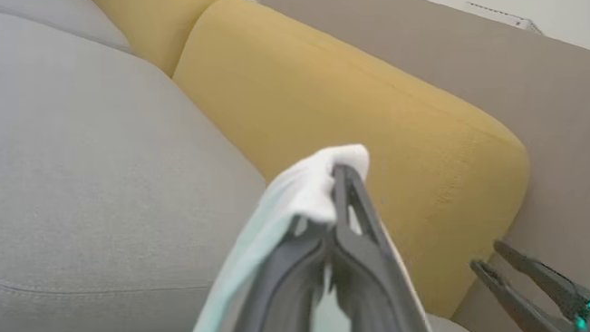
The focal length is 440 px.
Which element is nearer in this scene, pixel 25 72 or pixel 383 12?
pixel 25 72

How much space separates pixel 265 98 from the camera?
3.604 feet

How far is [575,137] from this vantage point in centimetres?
83.5

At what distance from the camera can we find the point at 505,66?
96.6 centimetres

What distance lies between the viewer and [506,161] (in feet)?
2.50

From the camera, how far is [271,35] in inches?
45.97

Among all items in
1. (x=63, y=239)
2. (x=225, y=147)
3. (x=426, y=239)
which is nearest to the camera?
(x=63, y=239)

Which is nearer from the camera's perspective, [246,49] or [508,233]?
[508,233]

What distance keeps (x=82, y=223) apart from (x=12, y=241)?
7.4 cm

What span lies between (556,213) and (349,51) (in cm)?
56.4

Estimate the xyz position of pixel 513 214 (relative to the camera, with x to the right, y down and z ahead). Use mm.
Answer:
(434, 97, 856)

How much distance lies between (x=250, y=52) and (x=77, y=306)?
864 mm

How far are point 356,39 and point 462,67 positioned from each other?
39.4 cm

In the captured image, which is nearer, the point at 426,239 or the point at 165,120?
the point at 426,239

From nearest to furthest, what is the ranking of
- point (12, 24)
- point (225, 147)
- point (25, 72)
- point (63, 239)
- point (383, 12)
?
point (63, 239) < point (25, 72) < point (225, 147) < point (12, 24) < point (383, 12)

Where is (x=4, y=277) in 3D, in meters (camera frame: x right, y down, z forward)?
(-0.275, 0.106, 0.437)

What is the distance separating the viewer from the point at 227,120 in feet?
3.97

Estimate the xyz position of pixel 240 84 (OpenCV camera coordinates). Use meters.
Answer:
(-0.145, -0.219, 1.193)

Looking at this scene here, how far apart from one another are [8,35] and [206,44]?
1.753 ft

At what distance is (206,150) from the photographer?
88.7 centimetres

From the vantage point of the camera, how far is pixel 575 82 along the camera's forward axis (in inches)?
33.32

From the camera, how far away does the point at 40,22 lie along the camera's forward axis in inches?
51.17

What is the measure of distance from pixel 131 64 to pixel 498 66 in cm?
96.3
